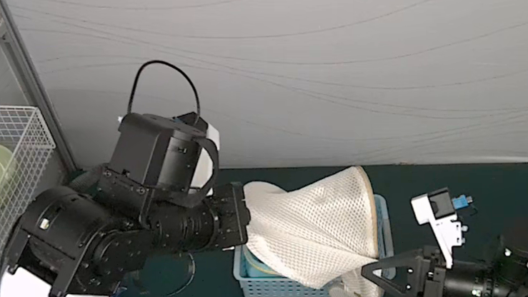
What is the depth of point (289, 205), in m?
0.66
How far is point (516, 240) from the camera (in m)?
0.56
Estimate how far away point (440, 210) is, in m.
0.62
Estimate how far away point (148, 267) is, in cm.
42.8
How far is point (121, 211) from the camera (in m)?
0.43
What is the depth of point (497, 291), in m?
0.61
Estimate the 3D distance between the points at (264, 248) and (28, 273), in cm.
28.4
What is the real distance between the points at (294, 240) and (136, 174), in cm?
25.5
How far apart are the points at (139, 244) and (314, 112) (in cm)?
78.6
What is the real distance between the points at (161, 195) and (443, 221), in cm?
34.2
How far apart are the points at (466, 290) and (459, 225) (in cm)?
7.9
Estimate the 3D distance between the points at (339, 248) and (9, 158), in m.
0.46
